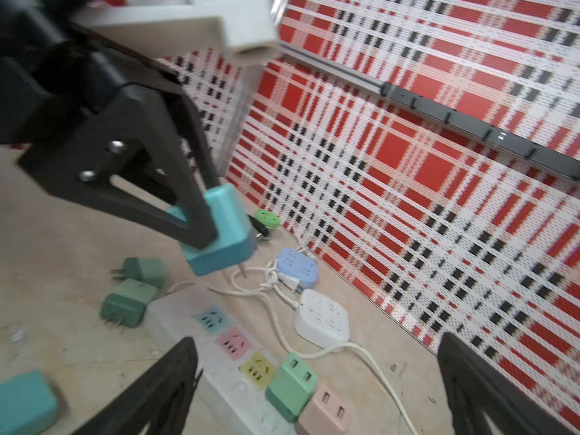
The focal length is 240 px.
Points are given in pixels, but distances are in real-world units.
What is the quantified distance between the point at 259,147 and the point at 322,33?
38.1 centimetres

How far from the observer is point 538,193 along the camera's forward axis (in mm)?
450

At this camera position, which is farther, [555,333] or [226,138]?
[226,138]

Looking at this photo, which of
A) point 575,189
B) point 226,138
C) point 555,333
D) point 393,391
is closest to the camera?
point 393,391

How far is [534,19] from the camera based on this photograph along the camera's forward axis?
43.3 centimetres

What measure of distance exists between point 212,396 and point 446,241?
0.56 m

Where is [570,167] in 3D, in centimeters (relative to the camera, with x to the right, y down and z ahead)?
(51.2, -8.5, 39.1)

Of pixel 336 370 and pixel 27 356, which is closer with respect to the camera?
pixel 27 356

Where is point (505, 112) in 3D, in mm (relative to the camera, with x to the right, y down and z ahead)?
(461, -211, 471)

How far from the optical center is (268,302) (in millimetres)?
441

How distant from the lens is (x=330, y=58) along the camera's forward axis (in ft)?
2.27

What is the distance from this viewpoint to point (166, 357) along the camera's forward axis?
85 millimetres

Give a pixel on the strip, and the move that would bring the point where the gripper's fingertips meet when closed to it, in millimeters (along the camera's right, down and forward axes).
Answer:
(180, 308), offset (-143, 58, 227)

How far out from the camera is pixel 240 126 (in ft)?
2.94

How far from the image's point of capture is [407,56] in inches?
22.56

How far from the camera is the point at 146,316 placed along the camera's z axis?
0.31 metres

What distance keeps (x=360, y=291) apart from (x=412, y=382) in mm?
229

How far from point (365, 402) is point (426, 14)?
767mm
